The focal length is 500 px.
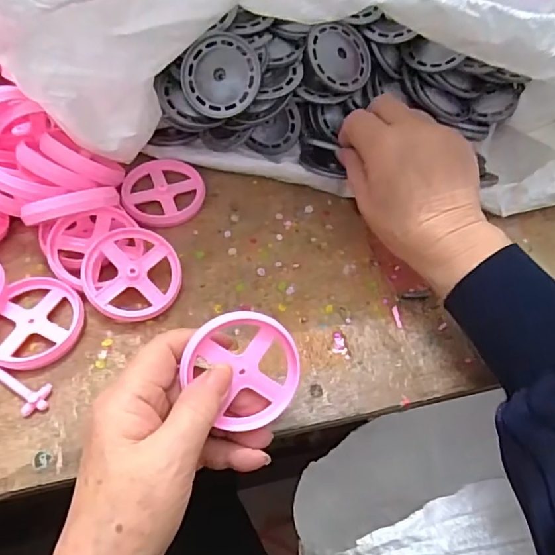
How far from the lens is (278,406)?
27.8 centimetres

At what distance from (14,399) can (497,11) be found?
0.357m

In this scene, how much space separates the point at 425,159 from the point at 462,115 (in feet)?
0.500

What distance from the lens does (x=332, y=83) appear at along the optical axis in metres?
0.393

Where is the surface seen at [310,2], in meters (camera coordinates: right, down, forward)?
(0.016, -0.135, 0.247)

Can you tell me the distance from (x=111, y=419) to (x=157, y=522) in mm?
50

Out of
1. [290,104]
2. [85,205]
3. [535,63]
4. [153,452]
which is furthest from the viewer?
[290,104]

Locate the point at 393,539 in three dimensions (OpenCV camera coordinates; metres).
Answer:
(0.086, 0.193, 0.370)

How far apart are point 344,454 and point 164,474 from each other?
0.811ft

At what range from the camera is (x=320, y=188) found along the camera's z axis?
1.380 ft

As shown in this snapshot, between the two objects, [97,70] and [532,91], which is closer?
[97,70]

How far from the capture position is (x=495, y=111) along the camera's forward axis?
1.442 ft

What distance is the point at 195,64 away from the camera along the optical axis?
36.8 centimetres

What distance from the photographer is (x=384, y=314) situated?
0.356 metres

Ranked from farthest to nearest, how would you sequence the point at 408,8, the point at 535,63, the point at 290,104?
1. the point at 290,104
2. the point at 535,63
3. the point at 408,8

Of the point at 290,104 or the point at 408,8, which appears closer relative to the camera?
the point at 408,8

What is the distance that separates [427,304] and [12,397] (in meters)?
0.281

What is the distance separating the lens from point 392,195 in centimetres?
32.3

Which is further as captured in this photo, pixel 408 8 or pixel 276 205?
pixel 276 205

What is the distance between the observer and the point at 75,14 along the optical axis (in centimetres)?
27.5

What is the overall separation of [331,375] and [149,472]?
0.467 ft

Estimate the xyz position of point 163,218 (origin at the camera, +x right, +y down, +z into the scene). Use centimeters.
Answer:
(-8.9, -4.6, 39.0)

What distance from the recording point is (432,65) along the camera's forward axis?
42.1 centimetres
